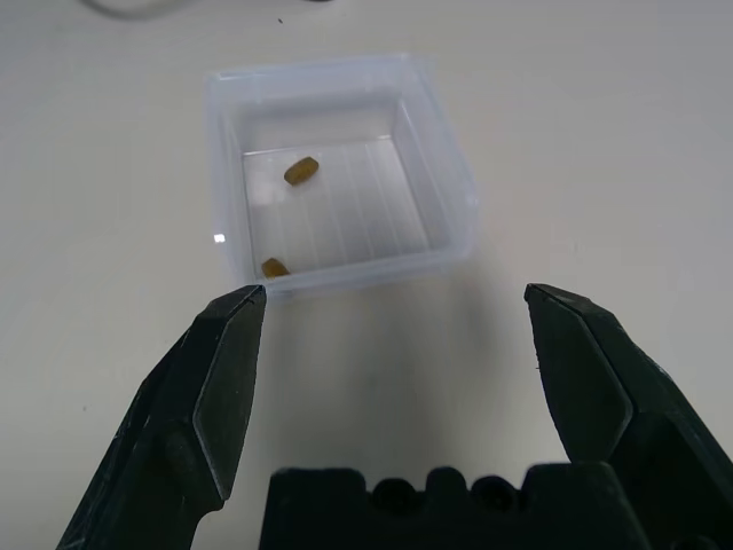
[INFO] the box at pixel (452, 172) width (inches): 4.6
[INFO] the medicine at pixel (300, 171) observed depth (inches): 8.3
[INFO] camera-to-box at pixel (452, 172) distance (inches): 8.4
